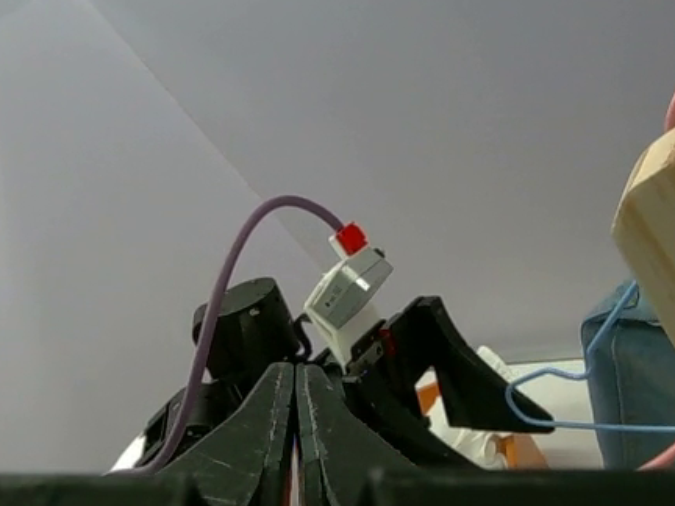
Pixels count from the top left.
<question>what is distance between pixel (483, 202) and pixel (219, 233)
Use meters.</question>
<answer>0.451</answer>
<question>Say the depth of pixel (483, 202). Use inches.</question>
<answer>36.5</answer>
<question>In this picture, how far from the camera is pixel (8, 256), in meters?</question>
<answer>0.840</answer>
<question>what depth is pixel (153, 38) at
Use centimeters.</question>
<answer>102.9</answer>
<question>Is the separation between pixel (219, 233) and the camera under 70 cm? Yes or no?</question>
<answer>no</answer>
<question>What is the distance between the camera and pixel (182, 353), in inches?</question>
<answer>38.7</answer>
